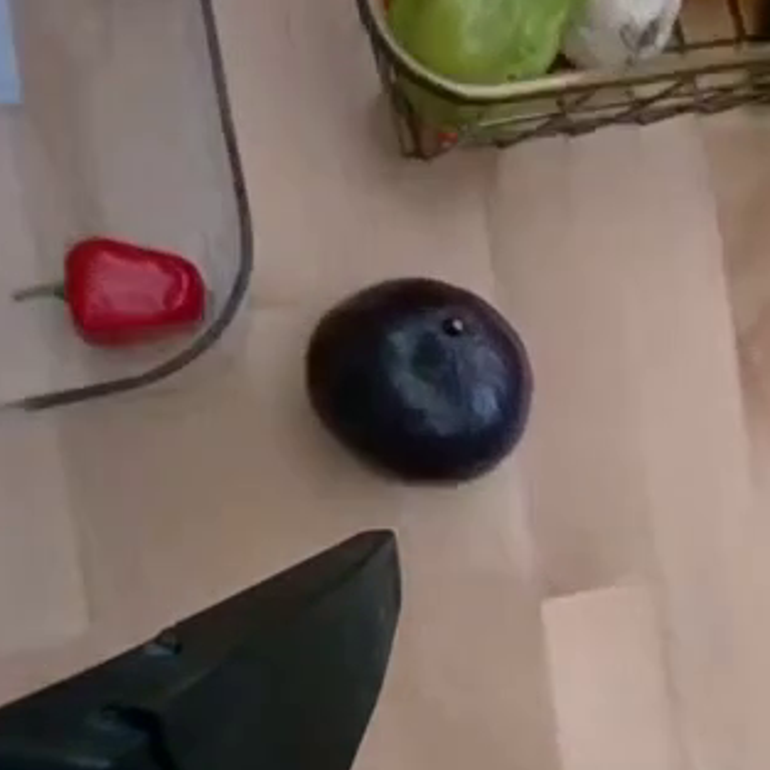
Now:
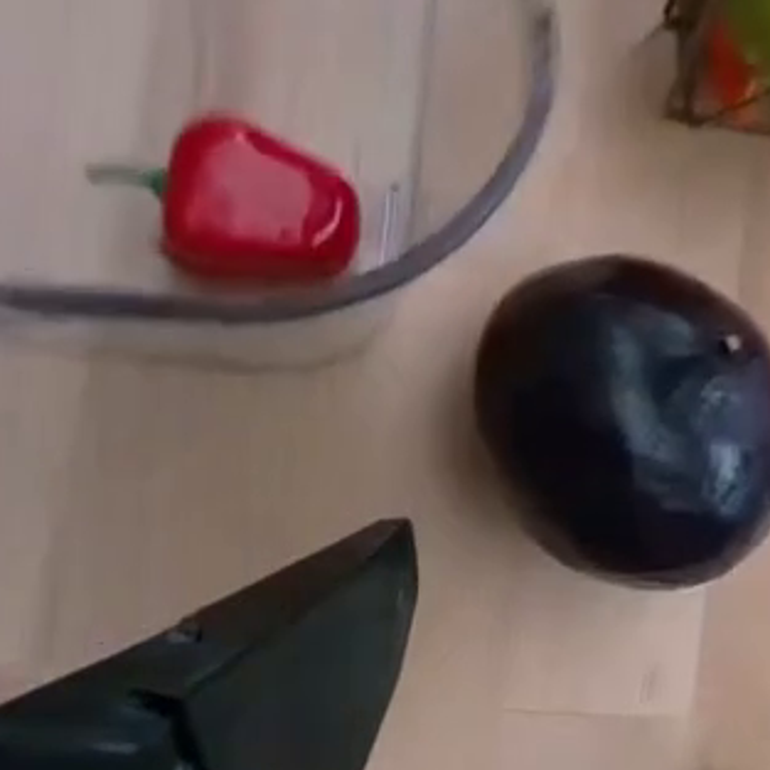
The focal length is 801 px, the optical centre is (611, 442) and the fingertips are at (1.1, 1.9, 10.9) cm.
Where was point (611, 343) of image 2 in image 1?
[387, 341]
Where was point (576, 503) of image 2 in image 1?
[388, 449]
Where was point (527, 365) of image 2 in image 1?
[336, 367]
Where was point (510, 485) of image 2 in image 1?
[346, 444]
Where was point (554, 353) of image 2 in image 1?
[351, 356]
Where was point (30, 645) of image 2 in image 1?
[85, 617]
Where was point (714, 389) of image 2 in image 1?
[459, 355]
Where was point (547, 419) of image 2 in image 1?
[356, 399]
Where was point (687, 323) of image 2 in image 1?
[432, 318]
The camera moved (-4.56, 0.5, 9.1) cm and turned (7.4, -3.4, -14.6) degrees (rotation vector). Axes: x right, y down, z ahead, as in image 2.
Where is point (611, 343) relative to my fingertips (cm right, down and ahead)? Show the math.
Match in image 1: (387, 341)
Lens distortion: small
Corrected for the turn = (387, 341) rotated by (-7.4, 3.4, 14.6) degrees = (458, 399)
Disparity in x = 458 - 611 = -153 px
Pixels from centre = 458 - 611 = -153 px
Depth = (focal length * move right - pixels from centre * move ahead) / disparity = (801 * (-4.56) - (-153) * 9.1) / (-153) = (-3652.56 - (-1392.3)) / (-153) = -2260.26 / (-153) = 14.8 cm
Right of the camera = (x - centre x) * depth / focal length = (611 - 611) * 14.8 / 801 = 0.0 cm
Down from the camera = (y - centre y) * depth / focal length = (343 - 442) * 14.8 / 801 = -1.8 cm
From the fingertips = (right, down, depth) - fingertips = (0.0, -1.8, 14.8) - (1.1, 1.9, 10.9) = (-1.1, -3.7, 3.9) cm
Would closing now pinch that exact spot? no
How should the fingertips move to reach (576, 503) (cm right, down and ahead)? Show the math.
Match in image 1: (388, 449)
Lens distortion: small
Corrected for the turn = (388, 449) rotated by (-7.4, 3.4, 14.6) degrees = (429, 501)
Disparity in x = 429 - 576 = -147 px
Pixels from centre = 429 - 611 = -182 px
Depth = (focal length * move right - pixels from centre * move ahead) / disparity = (801 * (-4.56) - (-182) * 9.1) / (-147) = (-3652.56 - (-1656.2)) / (-147) = -1996.36 / (-147) = 13.6 cm
Right of the camera = (x - centre x) * depth / focal length = (576 - 611) * 13.6 / 801 = -0.6 cm
Down from the camera = (y - centre y) * depth / focal length = (503 - 442) * 13.6 / 801 = 1.0 cm
From the fingertips = (right, down, depth) - fingertips = (-0.6, 1.0, 13.6) - (1.1, 1.9, 10.9) = (-1.7, -0.9, 2.7) cm
Would closing now pinch that exact spot? no
